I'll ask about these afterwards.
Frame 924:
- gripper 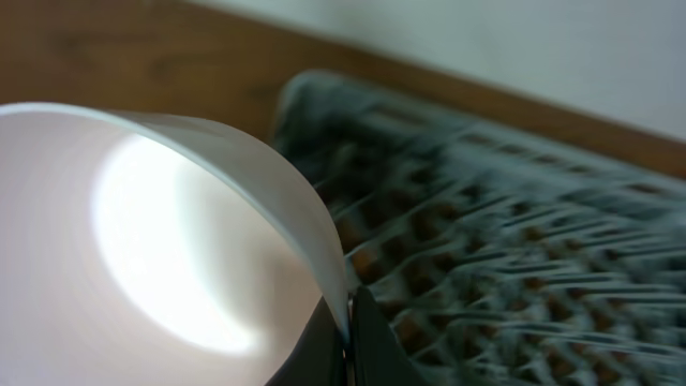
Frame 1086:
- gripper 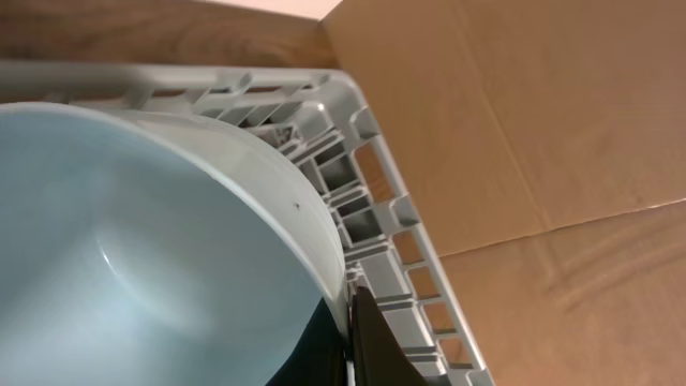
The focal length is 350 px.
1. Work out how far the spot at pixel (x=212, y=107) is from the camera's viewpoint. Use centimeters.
25.0
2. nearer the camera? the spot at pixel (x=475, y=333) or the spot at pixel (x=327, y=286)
spot at pixel (x=327, y=286)
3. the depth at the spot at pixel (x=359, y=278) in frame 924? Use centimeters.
33.4
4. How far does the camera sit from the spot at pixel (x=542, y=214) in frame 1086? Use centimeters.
42.7
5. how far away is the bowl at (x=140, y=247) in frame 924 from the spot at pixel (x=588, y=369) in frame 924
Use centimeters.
43.0
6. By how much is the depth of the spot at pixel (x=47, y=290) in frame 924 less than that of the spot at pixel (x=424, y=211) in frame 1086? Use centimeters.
39.2
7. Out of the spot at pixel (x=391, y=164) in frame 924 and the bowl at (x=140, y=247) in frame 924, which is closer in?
bowl at (x=140, y=247) in frame 924
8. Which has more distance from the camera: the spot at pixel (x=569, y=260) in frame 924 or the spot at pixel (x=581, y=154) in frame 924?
spot at pixel (x=569, y=260) in frame 924
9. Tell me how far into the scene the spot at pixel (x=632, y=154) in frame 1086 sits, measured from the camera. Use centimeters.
36.4
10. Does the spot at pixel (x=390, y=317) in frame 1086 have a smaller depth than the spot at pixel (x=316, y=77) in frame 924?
Nope.
